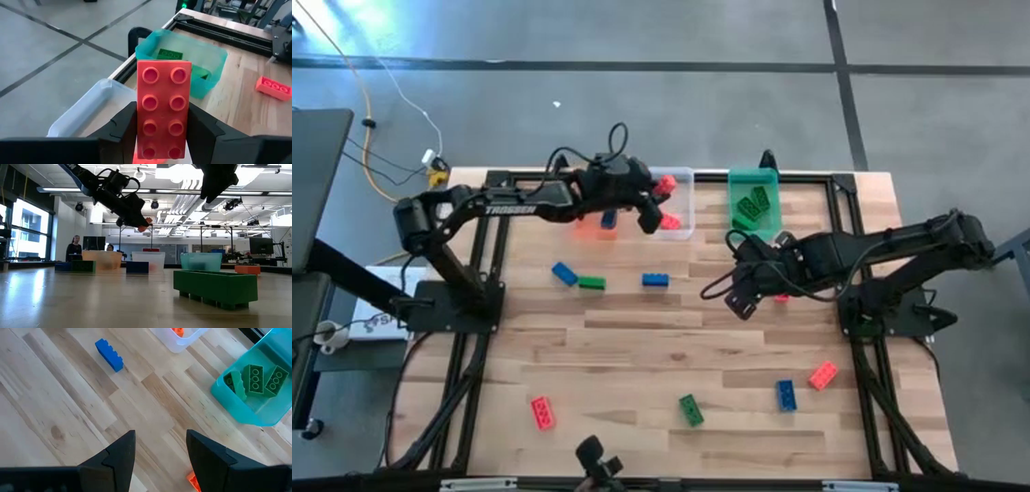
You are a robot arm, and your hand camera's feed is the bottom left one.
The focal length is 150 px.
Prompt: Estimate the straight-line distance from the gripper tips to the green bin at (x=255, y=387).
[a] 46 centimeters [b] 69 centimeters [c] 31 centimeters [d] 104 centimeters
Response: c

